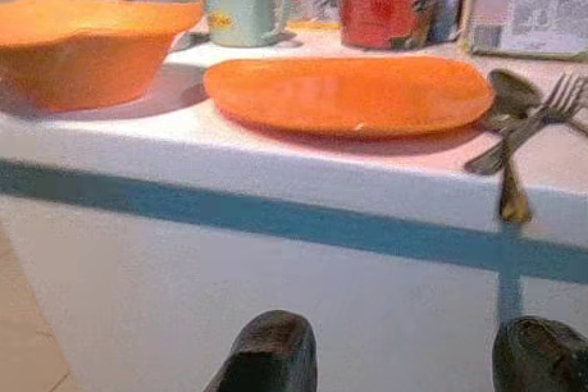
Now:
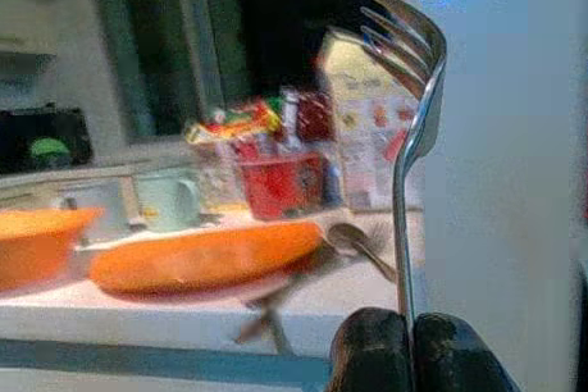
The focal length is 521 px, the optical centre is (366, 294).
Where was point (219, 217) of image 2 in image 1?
[297, 37]
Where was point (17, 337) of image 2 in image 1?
[123, 174]
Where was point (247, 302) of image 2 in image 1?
[465, 166]
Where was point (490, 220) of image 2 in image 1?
out of view
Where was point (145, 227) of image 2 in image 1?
[210, 39]
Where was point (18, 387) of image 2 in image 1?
[106, 233]
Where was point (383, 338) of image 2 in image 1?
on the gripper
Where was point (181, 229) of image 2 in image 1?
[261, 48]
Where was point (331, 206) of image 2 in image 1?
[436, 41]
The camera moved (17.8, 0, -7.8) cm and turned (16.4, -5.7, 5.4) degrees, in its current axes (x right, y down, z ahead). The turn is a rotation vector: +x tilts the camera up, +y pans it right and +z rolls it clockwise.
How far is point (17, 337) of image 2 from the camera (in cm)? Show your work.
Same point in image 1: (123, 174)
Lens distortion: small
With the camera's turn undone = (123, 174) rotated by (-16.4, 5.7, -5.4) degrees = (185, 346)
Shift in x = 185 − 17 = 168 px
Pixels from centre = 185 − 366 = -181 px
Depth = (focal length × move right − pixels from centre × move ahead) ÷ shift = (521 × 17.8 − (-181) × (-7.8)) ÷ 168 = (9273.8 − 1411.8) ÷ 168 = 7862 ÷ 168 = 46.8 cm
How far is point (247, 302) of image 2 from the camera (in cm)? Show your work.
Same point in image 1: (465, 166)
Lens distortion: small
With the camera's turn undone = (465, 166) rotated by (-16.4, 5.7, -5.4) degrees = (511, 305)
Shift in x = 511 − 247 = 264 px
Pixels from centre = 511 − 366 = 145 px
Depth = (focal length × move right − pixels from centre × move ahead) ÷ shift = (521 × 17.8 − 145 × (-7.8)) ÷ 264 = (9273.8 − (-1131)) ÷ 264 = 10404.8 ÷ 264 = 39.4 cm
